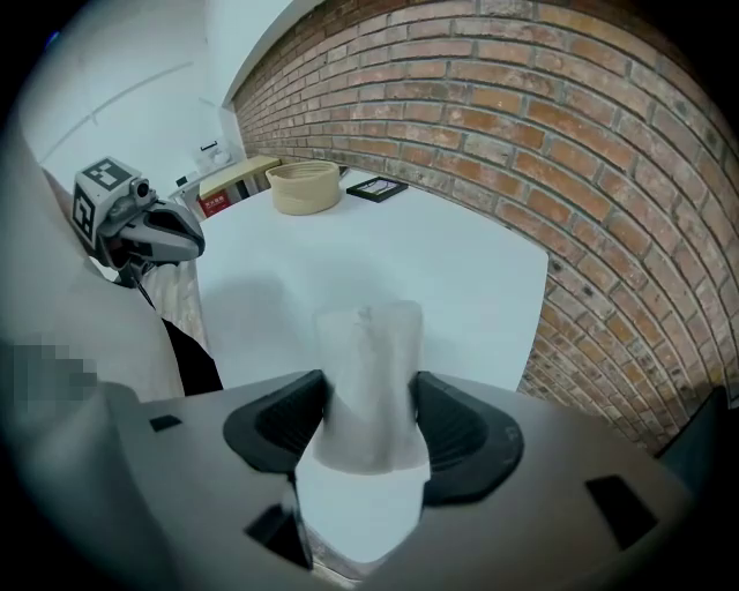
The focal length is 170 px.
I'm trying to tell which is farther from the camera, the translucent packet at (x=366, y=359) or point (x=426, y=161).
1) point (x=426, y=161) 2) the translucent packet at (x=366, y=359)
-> 1
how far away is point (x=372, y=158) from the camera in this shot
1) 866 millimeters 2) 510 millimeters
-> 2
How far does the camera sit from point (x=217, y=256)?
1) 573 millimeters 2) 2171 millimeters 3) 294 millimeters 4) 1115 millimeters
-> 3
